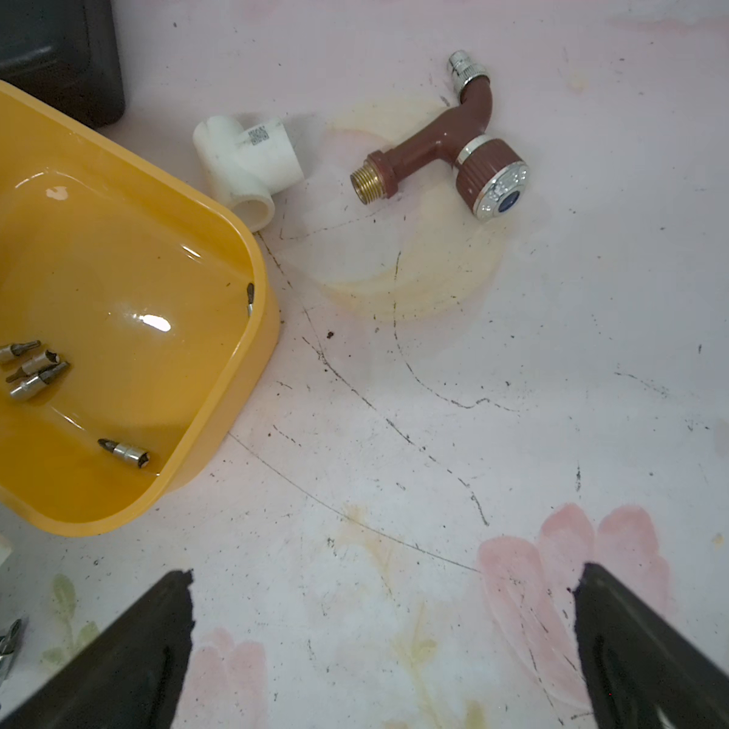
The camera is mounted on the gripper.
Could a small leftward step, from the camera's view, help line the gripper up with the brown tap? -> No
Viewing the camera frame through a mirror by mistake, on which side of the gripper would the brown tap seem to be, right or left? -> Left
